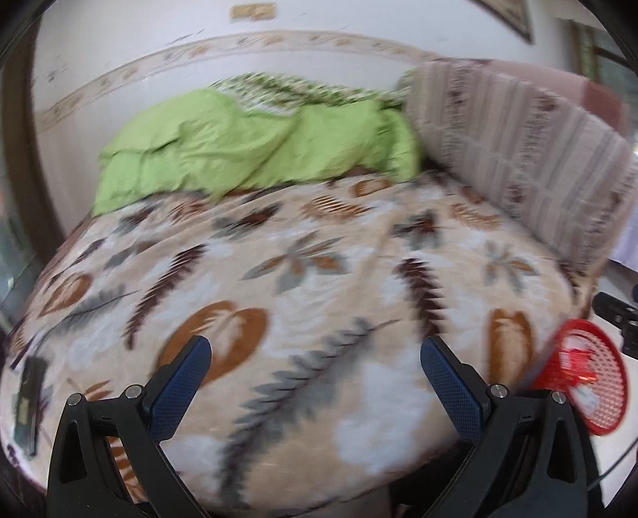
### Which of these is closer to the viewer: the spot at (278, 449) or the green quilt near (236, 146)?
spot at (278, 449)

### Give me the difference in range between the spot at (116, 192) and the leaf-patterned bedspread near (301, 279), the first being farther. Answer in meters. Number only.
0.204

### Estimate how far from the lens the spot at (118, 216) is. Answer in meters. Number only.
0.536

